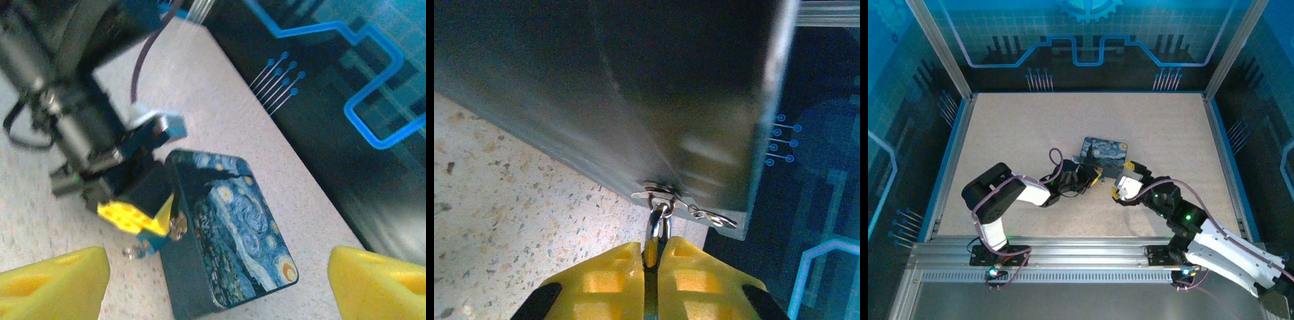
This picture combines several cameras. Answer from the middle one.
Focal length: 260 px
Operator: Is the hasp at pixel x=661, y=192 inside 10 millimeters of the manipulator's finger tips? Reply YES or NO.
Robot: NO.
